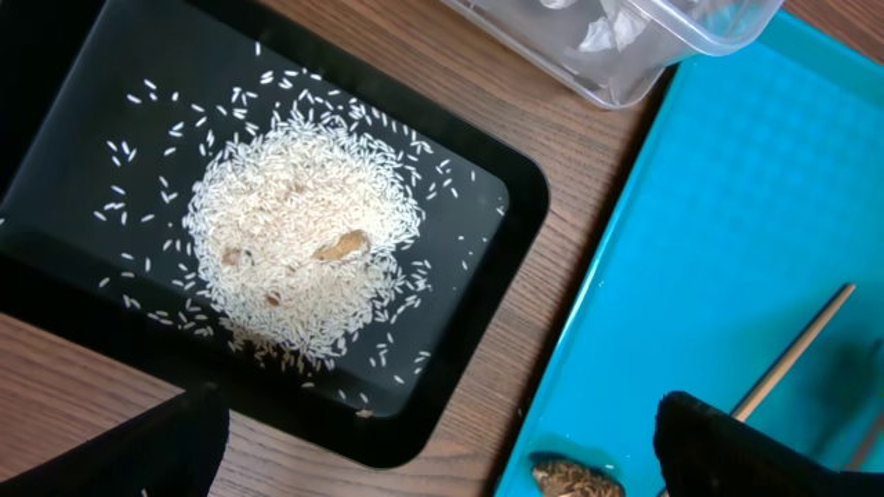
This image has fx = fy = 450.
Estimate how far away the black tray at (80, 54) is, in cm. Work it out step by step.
True size ≈ 19.2 cm
Opposite edges: (160, 376), (306, 30)
Size in the image = √((306 − 160)² + (376 − 30)²) = 376 px
Depth = focal length × true size ÷ size in the image = 450 × 19.2 ÷ 376 = 23.0 cm
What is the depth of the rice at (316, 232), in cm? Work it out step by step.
True size ≈ 12.5 cm
Opposite edges: (208, 288), (403, 188)
Size in the image = √((403 − 208)² + (288 − 188)²) = 219 px
Depth = focal length × true size ÷ size in the image = 450 × 12.5 ÷ 219 = 25.7 cm
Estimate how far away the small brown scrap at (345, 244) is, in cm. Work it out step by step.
True size ≈ 2.8 cm
Opposite edges: (321, 259), (365, 233)
Size in the image = √((365 − 321)² + (259 − 233)²) = 51 px
Depth = focal length × true size ÷ size in the image = 450 × 2.8 ÷ 51 = 24.7 cm
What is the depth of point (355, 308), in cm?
26.5
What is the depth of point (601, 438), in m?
0.30
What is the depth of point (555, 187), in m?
0.28
